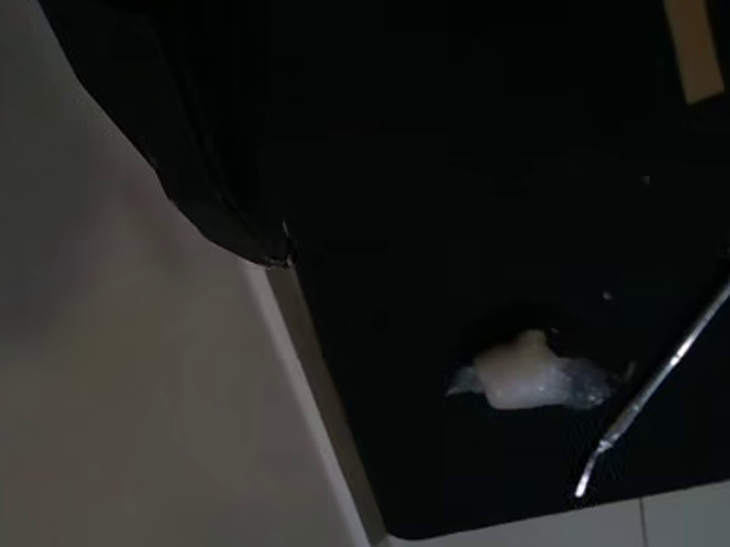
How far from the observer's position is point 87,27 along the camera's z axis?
71 millimetres

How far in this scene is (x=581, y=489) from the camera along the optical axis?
0.88 metres

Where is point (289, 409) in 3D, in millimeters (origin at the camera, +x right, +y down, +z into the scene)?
(-71, 129, 713)

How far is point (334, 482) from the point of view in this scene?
782 mm

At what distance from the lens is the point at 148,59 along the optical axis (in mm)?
73

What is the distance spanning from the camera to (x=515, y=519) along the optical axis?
35.92 inches

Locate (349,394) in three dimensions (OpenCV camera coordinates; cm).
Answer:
(-1.7, 13.5, 83.5)

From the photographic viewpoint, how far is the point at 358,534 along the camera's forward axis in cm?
82.0

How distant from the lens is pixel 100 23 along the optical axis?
7.0 cm

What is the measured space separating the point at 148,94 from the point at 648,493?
3.068 feet

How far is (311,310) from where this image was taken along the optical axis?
789 mm

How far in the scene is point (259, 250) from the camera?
0.351 ft

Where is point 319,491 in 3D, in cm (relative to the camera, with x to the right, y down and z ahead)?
(-4.6, 21.8, 74.3)

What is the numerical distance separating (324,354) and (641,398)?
0.36 metres
